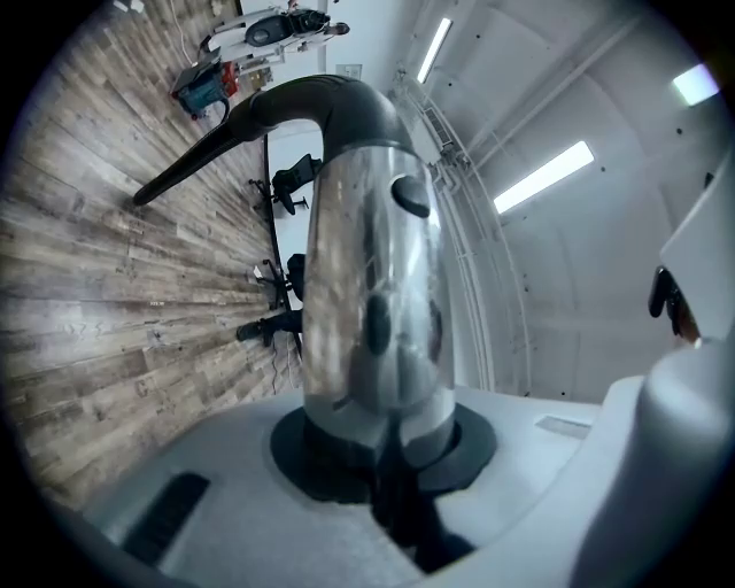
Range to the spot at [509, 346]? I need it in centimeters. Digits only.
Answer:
258
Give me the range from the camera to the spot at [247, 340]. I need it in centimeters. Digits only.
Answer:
127
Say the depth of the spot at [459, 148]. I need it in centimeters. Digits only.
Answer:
206
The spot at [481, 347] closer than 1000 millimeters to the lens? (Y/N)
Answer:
N.
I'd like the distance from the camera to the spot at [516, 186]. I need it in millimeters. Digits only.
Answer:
1343
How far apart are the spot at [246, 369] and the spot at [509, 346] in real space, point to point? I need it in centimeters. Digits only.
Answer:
374
